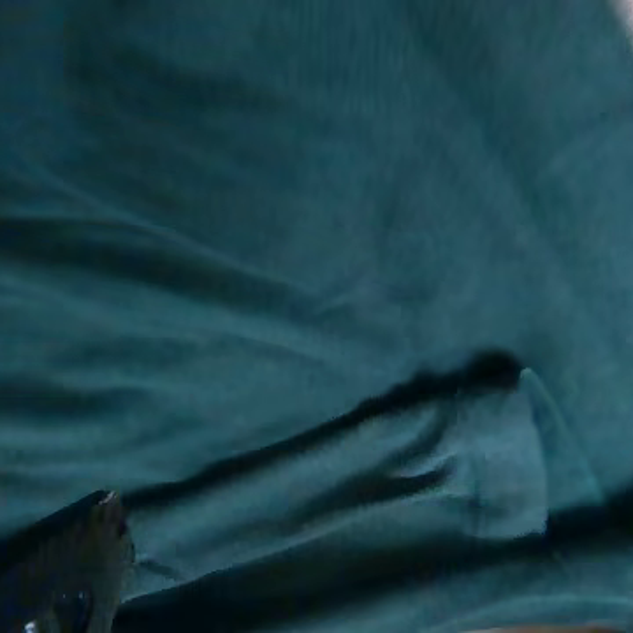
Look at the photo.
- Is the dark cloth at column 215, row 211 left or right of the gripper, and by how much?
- The left-right offset of the dark cloth at column 215, row 211 with respect to the end effector is 5.6 cm left.
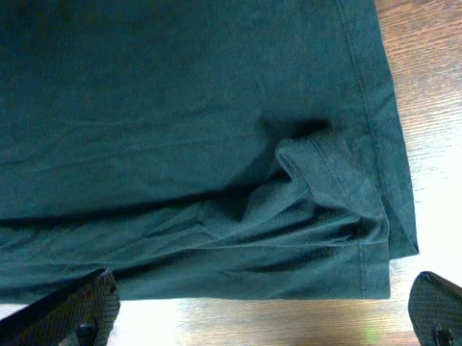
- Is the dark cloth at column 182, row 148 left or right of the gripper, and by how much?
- The left-right offset of the dark cloth at column 182, row 148 with respect to the end effector is 7.4 cm left.
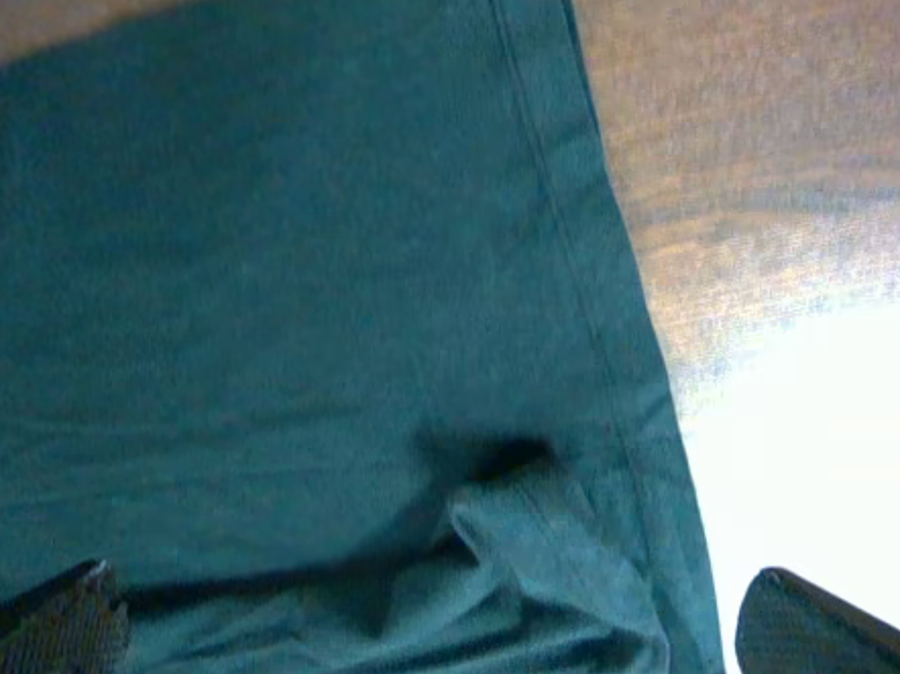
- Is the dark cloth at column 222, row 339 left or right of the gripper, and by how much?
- The left-right offset of the dark cloth at column 222, row 339 with respect to the end effector is 9.2 cm left.
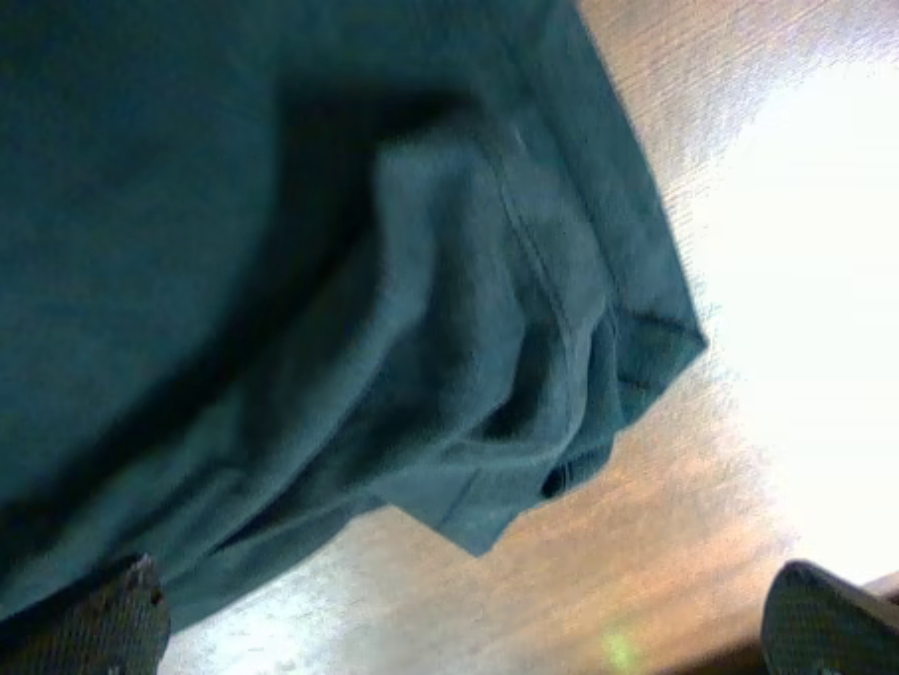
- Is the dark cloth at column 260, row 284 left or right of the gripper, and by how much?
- The left-right offset of the dark cloth at column 260, row 284 with respect to the end effector is 7.5 cm left.
